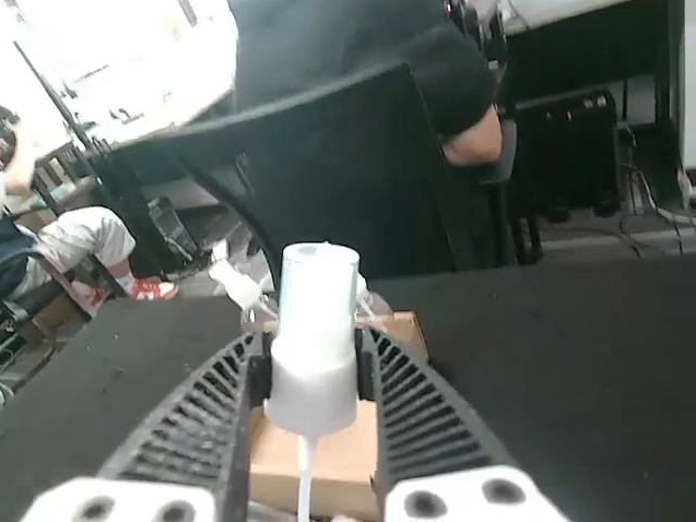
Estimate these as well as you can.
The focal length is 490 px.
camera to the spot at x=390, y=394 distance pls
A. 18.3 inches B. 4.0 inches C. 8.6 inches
B
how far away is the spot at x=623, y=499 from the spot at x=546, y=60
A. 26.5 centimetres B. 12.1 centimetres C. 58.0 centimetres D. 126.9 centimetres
D
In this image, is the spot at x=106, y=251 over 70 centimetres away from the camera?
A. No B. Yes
B
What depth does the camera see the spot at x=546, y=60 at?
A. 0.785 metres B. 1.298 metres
B
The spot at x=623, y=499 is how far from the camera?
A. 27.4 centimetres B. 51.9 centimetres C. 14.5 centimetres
A
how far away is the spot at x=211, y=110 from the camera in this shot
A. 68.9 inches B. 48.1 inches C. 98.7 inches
A
